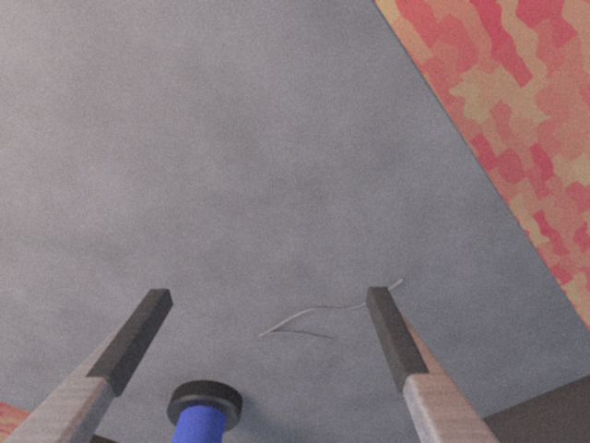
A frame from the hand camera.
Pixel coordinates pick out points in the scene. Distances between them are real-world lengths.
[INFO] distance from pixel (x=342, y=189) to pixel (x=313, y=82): 7.7 cm
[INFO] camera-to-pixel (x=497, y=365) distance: 30.5 cm
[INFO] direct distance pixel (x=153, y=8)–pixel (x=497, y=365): 46.7 cm
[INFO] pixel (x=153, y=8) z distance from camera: 14.3 cm
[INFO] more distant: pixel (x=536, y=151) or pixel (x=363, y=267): Pixel (x=536, y=151)
